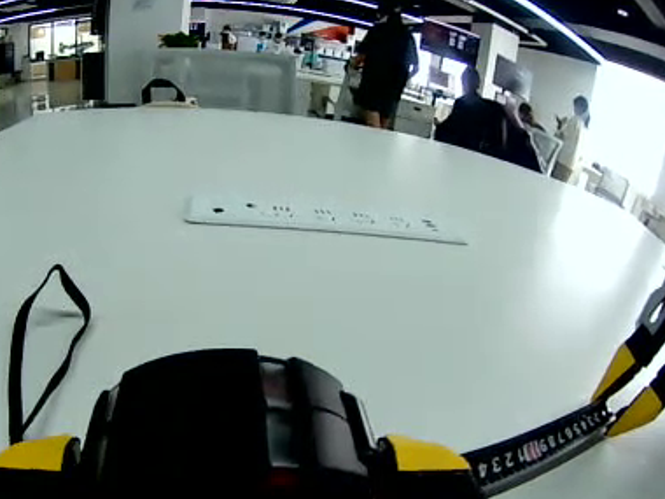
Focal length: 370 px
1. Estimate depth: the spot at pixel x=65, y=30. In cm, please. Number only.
391.0
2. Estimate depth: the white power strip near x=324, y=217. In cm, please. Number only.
36.3
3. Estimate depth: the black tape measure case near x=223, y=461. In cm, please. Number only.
6.3
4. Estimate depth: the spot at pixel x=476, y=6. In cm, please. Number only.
461.0
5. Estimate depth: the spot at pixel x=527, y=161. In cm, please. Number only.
131.3
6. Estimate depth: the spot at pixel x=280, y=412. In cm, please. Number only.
7.7
